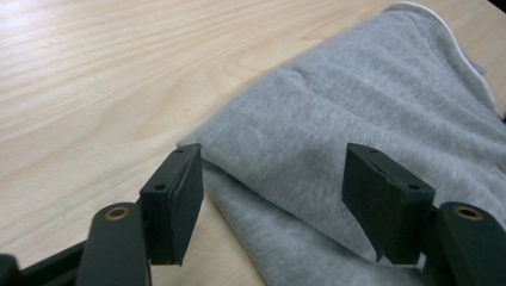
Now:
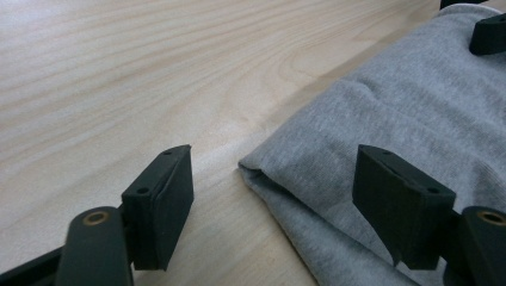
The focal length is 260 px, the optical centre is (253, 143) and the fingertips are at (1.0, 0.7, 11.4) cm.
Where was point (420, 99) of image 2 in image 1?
[349, 84]
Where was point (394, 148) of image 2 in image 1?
[312, 123]
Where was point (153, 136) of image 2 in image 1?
[100, 127]
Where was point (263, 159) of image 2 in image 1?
[192, 139]
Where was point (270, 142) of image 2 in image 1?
[200, 124]
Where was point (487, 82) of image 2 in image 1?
[417, 71]
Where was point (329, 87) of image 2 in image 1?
[263, 75]
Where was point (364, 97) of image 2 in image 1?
[292, 83]
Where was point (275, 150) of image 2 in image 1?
[203, 131]
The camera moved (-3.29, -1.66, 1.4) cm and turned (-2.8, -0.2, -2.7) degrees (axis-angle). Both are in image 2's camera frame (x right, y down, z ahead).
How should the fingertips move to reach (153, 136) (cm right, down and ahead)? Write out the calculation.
Match in image 1: (100, 127)
Lens distortion: small
Without the rotation = (100, 127) rotated by (2.8, 0.2, 2.7) degrees = (102, 107)
Parallax in x = 102 - 153 = -51 px
Pixels from centre = 102 - 253 = -151 px
Depth = (focal length * move right - pixels from centre * move ahead) / parallax = (260 * (-3.29) - (-151) * 1.4) / (-51) = (-855.4 - (-211.4)) / (-51) = -644 / (-51) = 12.6 cm
Right of the camera = (x - centre x) * depth / focal length = (153 - 253) * 12.6 / 260 = -4.8 cm
Down from the camera = (y - centre y) * depth / focal length = (136 - 143) * 12.6 / 260 = -0.3 cm
Offset = (right, down, depth) - fingertips = (-4.8, -0.3, 12.6) - (1.0, 0.7, 11.4) = (-5.8, -1.0, 1.2) cm
Is that point where the fingertips would close? no
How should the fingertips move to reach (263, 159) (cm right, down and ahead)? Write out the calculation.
Match in image 1: (192, 139)
Lens distortion: small
Without the rotation = (192, 139) rotated by (2.8, 0.2, 2.7) degrees = (193, 123)
Parallax in x = 193 - 263 = -70 px
Pixels from centre = 193 - 253 = -60 px
Depth = (focal length * move right - pixels from centre * move ahead) / parallax = (260 * (-3.29) - (-60) * 1.4) / (-70) = (-855.4 - (-84)) / (-70) = -771.4 / (-70) = 11.0 cm
Right of the camera = (x - centre x) * depth / focal length = (263 - 253) * 11.0 / 260 = 0.4 cm
Down from the camera = (y - centre y) * depth / focal length = (159 - 143) * 11.0 / 260 = 0.7 cm
Offset = (right, down, depth) - fingertips = (0.4, 0.7, 11.0) - (1.0, 0.7, 11.4) = (-0.6, 0.0, -0.4) cm
Is that point where the fingertips would close? yes
